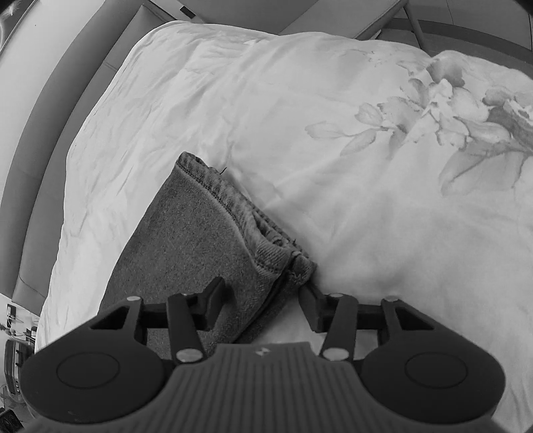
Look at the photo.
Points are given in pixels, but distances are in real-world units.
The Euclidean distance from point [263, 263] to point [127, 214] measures 32.5cm.
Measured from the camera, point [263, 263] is 12.2cm away.
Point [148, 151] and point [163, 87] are 26.0cm apart.
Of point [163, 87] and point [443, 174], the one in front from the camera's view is point [443, 174].
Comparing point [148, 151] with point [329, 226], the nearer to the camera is point [329, 226].
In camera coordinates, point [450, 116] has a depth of 10.0cm.
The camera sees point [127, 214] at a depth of 35.5cm.
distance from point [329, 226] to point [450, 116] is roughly 10.1cm
